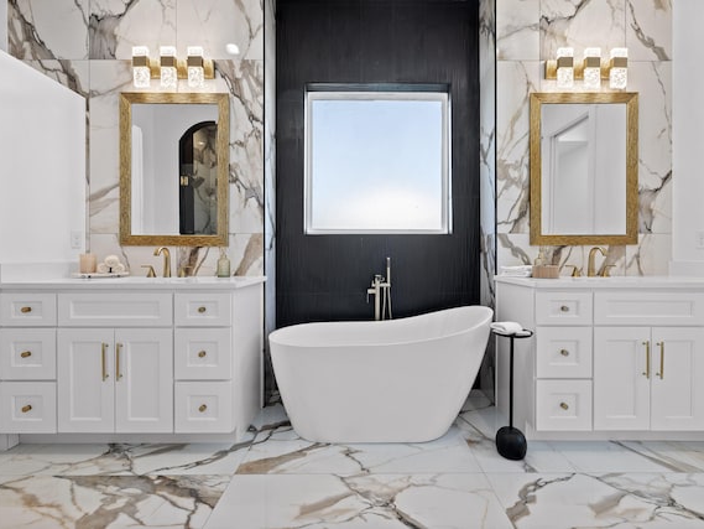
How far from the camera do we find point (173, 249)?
3.19 meters

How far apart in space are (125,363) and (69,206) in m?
1.12

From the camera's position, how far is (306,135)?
142 inches

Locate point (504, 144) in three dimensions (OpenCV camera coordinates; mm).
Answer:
(954, -751, 3114)

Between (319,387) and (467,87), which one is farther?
(467,87)

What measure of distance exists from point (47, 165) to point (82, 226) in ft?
1.49

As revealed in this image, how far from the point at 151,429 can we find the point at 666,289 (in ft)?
8.61

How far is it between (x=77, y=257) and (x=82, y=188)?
16.6 inches

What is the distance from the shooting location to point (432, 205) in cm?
365

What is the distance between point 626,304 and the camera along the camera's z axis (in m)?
2.43

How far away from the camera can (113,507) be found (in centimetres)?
198

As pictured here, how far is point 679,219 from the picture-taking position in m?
3.08

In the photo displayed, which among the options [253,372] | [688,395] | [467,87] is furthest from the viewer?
[467,87]

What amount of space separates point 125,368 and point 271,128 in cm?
176

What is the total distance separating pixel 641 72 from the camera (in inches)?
122

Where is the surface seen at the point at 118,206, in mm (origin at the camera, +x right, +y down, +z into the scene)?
(-1458, -363, 3188)

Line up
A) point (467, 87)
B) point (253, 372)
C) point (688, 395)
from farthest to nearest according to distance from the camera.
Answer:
point (467, 87) → point (253, 372) → point (688, 395)

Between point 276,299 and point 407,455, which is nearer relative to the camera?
point 407,455

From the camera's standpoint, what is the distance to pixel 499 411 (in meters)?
3.00

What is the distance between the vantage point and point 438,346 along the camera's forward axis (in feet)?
8.13

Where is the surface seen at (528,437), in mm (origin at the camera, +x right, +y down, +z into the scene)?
(911, 891, 2555)

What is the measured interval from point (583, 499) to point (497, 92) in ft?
7.60

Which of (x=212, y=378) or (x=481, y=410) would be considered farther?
(x=481, y=410)
